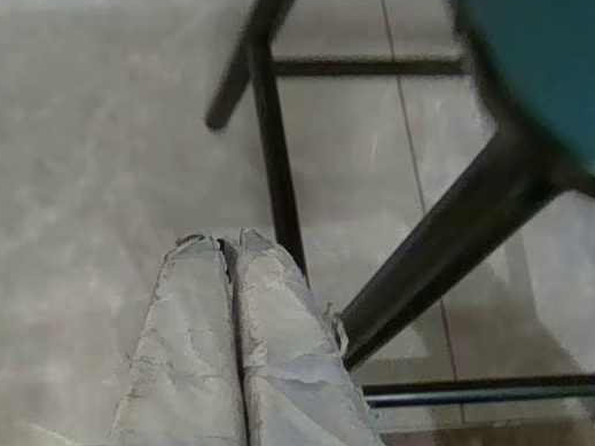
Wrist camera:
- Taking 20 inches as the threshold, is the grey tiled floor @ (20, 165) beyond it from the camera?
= Yes.
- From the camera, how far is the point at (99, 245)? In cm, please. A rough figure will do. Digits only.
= 79
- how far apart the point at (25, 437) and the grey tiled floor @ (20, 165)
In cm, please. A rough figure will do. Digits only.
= 30
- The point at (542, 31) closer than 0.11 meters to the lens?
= No.
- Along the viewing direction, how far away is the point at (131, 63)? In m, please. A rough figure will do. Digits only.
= 0.90
